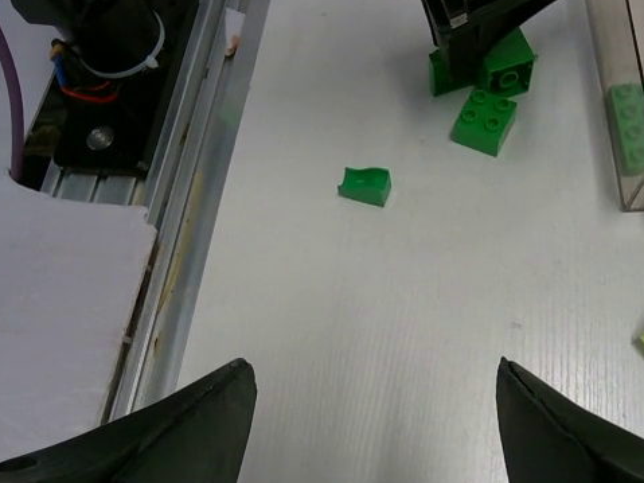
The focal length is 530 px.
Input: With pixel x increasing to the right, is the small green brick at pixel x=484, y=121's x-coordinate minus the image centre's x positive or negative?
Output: Positive.
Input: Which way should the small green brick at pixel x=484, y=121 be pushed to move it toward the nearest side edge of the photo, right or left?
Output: Right.
